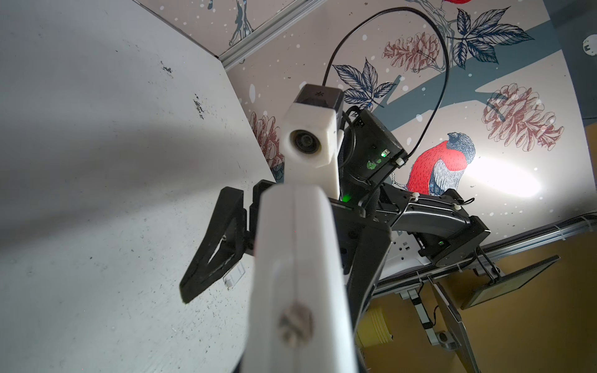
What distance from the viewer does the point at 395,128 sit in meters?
0.727

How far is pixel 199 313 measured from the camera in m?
0.295

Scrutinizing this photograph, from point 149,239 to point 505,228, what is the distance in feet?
3.364

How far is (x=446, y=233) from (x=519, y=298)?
2.582 feet

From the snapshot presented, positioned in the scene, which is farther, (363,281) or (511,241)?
(511,241)

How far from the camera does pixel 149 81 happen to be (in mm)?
385

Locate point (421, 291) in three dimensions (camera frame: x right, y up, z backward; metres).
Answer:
(0.483, -0.397, -0.814)

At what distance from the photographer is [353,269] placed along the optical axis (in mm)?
133

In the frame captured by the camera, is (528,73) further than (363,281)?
Yes

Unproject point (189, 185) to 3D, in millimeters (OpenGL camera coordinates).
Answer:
(-192, -6, -375)

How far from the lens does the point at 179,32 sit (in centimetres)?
59.8

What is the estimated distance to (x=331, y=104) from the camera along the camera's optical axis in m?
0.127

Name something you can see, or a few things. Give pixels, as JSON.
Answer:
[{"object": "remote", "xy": [297, 258]}]

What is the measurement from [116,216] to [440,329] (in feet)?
3.434

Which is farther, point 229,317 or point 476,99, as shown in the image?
point 476,99

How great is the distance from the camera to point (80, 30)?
298 millimetres

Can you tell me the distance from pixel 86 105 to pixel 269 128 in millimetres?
595

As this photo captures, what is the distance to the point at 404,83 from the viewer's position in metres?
0.699
